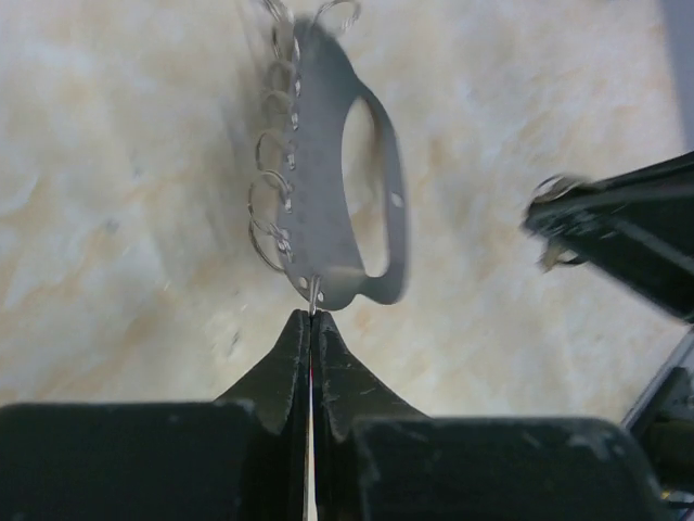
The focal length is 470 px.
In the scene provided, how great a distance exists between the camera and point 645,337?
18.51 inches

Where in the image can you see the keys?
(271,185)

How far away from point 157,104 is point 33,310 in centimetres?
9.1

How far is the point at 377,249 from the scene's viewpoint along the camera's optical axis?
0.255 metres

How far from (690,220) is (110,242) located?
0.233m

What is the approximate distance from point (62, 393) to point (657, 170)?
0.844 feet

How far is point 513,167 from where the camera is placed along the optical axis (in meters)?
0.339

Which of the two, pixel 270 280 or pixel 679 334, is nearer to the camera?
pixel 270 280

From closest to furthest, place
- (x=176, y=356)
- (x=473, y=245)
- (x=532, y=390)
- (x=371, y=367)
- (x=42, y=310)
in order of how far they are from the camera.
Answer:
(x=42, y=310)
(x=176, y=356)
(x=371, y=367)
(x=473, y=245)
(x=532, y=390)

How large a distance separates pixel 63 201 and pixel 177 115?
0.186ft

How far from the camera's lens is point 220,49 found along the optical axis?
20.1 cm

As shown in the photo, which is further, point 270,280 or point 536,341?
point 536,341

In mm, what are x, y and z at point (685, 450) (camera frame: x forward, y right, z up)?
(415, 286, -161)

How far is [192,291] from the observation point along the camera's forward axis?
18.8cm

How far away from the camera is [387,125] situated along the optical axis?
0.845ft

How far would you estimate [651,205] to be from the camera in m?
0.207

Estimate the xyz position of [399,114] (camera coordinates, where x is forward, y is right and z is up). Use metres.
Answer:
(0.269, 0.029, 0.083)

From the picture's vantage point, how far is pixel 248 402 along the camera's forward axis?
77 millimetres
